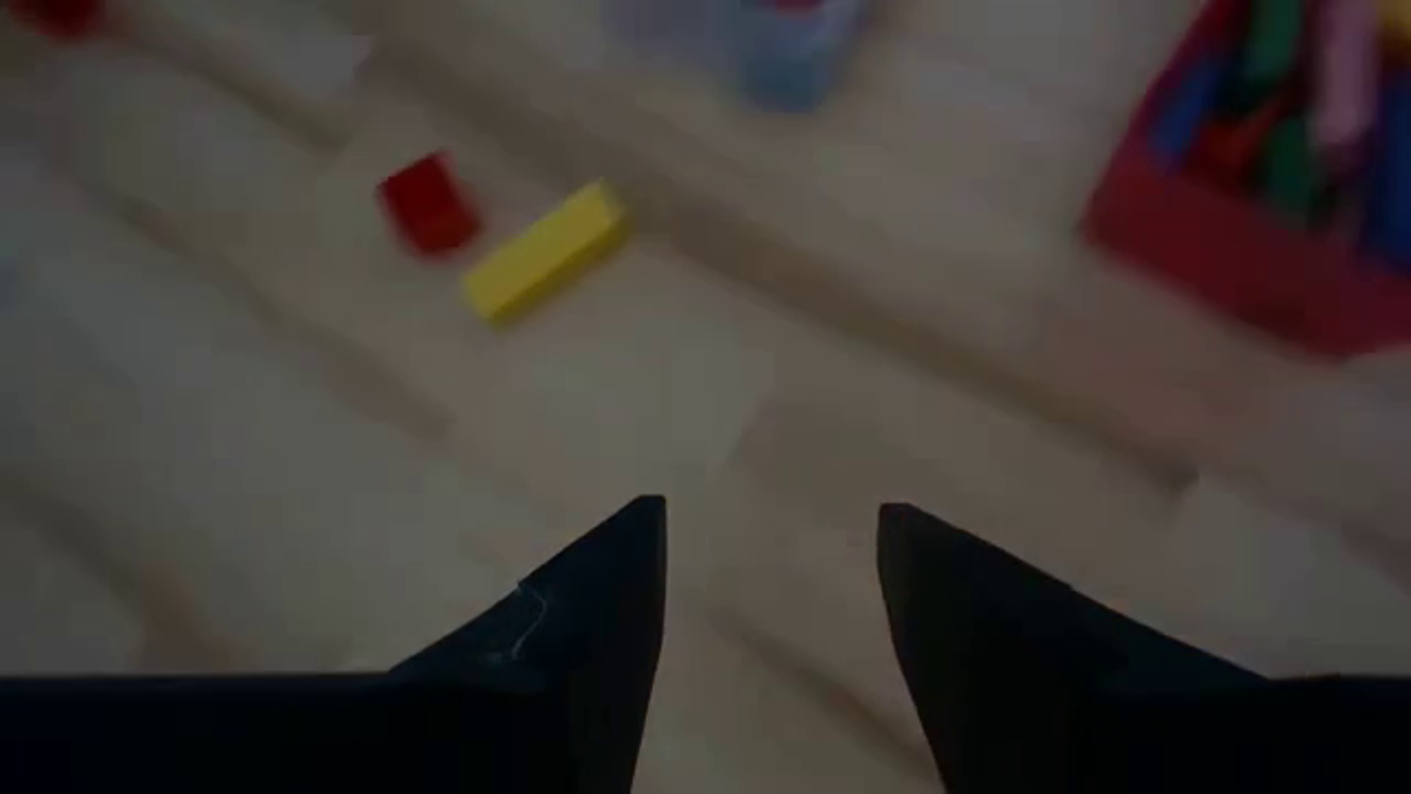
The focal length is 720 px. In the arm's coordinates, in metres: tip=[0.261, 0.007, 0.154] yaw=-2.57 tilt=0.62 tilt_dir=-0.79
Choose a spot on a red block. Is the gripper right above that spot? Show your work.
Red block: at (433, 210)
Where the gripper would land: (807, 557)
Gap right in the image ≈ -0.154 m
Gap up in the image ≈ 0.145 m
Image right, in the arm's axes = (cos(yaw), sin(yaw)) = (cos(-2.57), sin(-2.57)) = (-0.841, -0.541)
Image up, in the arm's axes = (-sin(yaw), cos(yaw)) = (0.541, -0.841)
Move = gap right · image right + gap up · image up = -0.154 · (-0.841, -0.541) + 0.145 · (0.541, -0.841) = (0.208, -0.039) m
Target = tip + move = (0.261, 0.007) + (0.208, -0.039) = (0.469, -0.032) m
Distance to move = √(0.208² + (-0.039)²) = 0.212 m
Lined up (within 0.02 m)? 0.212 ≥ 0.02, so no
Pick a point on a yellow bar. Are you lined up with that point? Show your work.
Yellow bar: at (576, 234)
Where the gripper would land: (807, 557)
Gap right in the image ≈ -0.093 m
Gap up in the image ≈ 0.133 m
Image right, in the arm's axes = (cos(yaw), sin(yaw)) = (cos(-2.57), sin(-2.57)) = (-0.841, -0.541)
Image up, in the arm's axes = (-sin(yaw), cos(yaw)) = (0.541, -0.841)
Move = gap right · image right + gap up · image up = -0.093 · (-0.841, -0.541) + 0.133 · (0.541, -0.841) = (0.150, -0.062) m
Target = tip + move = (0.261, 0.007) + (0.150, -0.062) = (0.411, -0.055) m
Distance to move = √(0.150² + (-0.062)²) = 0.162 m
Lined up (within 0.02 m)? 0.162 ≥ 0.02, so no
